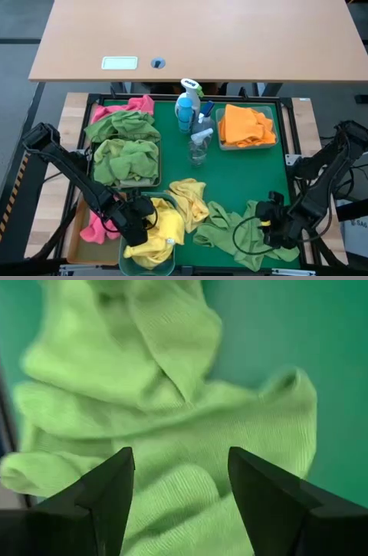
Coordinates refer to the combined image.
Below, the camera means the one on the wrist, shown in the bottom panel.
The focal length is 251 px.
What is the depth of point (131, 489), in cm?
9.7
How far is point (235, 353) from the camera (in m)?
0.198
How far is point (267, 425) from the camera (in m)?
0.179
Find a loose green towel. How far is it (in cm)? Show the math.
Location: (144, 411)
Edges: (24, 418), (316, 418)
Span in the image = 316 - 24 = 292 px
Actual span: about 21.6 cm
Depth = focal length * actual span / span in the image = 251 * 21.6 / 292 = 18.6 cm
